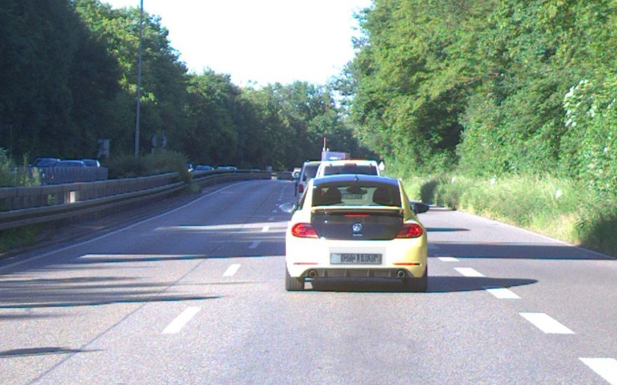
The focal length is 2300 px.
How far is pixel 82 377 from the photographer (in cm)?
1705

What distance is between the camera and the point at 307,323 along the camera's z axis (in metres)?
23.0

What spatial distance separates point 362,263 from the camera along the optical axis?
27.5 m

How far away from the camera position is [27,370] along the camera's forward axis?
17.5m

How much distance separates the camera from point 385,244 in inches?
1076

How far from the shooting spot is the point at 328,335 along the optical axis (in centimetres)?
2135

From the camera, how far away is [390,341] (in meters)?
20.4

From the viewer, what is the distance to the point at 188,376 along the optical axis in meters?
17.2

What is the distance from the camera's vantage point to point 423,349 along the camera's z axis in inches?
775
